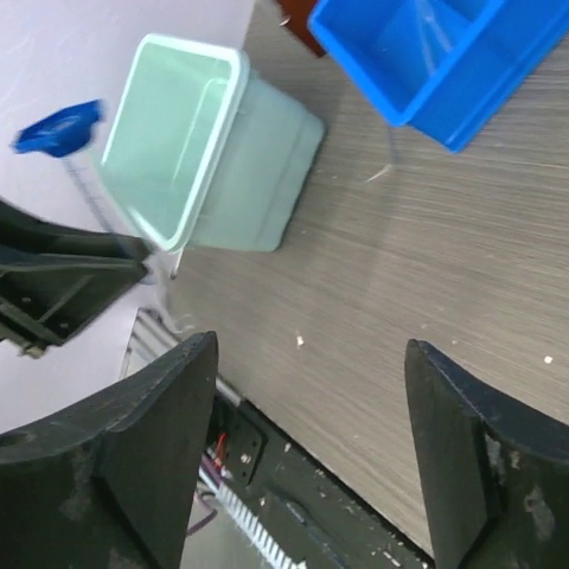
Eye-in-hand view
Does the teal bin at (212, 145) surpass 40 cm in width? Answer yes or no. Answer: no
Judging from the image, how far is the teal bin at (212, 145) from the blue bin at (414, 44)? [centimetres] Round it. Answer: 23 cm
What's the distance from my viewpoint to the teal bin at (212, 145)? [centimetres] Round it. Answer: 50 cm
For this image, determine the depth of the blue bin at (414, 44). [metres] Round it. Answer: 0.52 m
